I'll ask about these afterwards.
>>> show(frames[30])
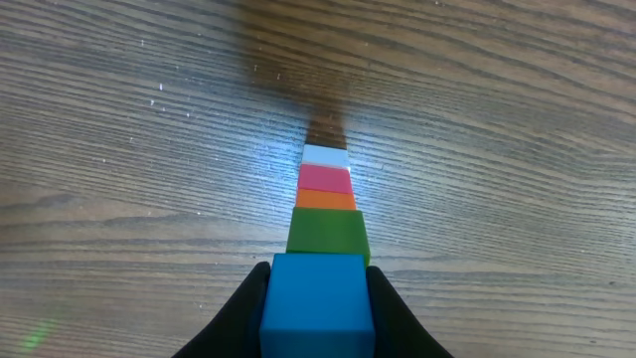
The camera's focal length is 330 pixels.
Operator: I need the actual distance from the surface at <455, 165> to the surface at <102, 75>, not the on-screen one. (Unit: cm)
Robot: 20.7 centimeters
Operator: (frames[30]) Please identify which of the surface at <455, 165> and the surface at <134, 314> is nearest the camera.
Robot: the surface at <455, 165>
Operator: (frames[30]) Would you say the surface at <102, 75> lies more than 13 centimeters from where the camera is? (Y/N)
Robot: Y
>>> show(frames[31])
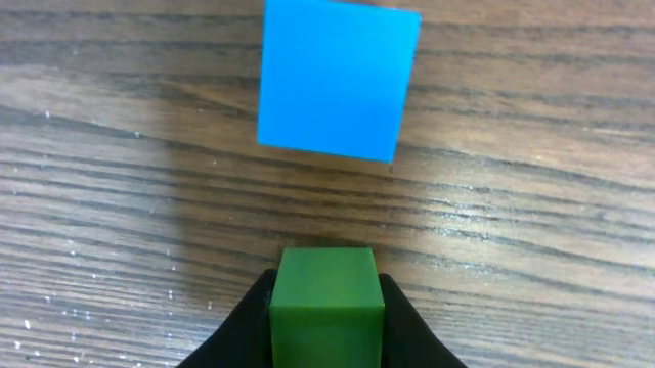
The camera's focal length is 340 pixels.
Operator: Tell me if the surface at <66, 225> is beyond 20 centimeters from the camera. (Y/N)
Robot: N
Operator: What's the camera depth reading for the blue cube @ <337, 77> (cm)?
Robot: 6.1 centimeters
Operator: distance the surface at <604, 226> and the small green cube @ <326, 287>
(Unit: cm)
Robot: 8.1 centimeters
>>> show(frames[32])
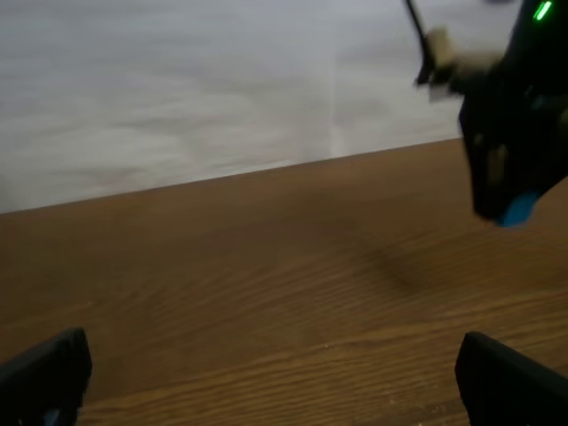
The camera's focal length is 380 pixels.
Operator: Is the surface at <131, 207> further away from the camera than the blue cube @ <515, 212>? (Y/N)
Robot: Y
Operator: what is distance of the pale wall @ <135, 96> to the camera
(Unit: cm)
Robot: 55.4 centimeters
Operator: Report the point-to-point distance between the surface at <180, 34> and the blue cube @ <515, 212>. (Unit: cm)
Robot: 47.3 centimeters
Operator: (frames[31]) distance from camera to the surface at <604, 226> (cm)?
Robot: 9.4 centimeters
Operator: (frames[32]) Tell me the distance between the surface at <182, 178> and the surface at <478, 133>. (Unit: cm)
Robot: 48.6 centimeters
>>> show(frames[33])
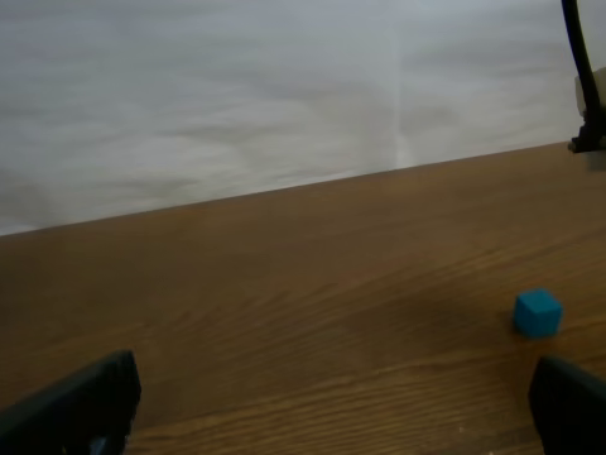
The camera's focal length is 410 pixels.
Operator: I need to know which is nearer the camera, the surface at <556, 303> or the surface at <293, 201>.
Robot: the surface at <556, 303>
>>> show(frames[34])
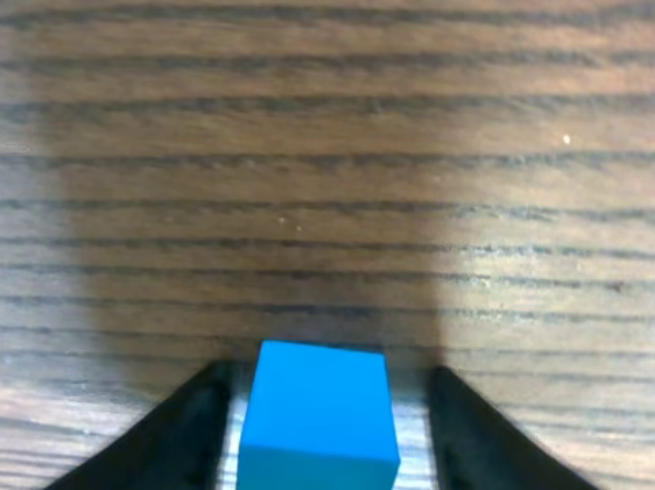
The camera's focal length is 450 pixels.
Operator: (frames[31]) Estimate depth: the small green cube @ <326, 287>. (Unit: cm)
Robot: 8.1 centimeters
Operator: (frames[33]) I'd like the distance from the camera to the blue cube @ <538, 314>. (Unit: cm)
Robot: 31.3 centimeters
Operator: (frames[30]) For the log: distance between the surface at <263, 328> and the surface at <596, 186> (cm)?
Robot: 23.1 centimeters
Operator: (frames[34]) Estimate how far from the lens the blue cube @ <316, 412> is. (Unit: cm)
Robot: 7.6 centimeters
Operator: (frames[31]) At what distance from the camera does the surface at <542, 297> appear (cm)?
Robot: 10.2 centimeters
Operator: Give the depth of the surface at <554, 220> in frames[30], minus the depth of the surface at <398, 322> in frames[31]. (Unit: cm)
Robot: 14.2 centimeters
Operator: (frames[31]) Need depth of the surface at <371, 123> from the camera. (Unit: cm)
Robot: 6.3 centimeters
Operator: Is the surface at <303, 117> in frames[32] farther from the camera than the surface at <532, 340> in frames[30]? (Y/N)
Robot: Y
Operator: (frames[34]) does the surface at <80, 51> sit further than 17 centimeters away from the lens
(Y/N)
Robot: N
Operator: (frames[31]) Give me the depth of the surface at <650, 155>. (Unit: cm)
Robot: 8.7 centimeters
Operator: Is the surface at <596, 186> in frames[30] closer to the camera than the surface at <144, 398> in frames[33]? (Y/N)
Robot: Y
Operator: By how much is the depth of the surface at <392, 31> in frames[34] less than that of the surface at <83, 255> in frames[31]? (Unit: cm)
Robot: 3.5 centimeters
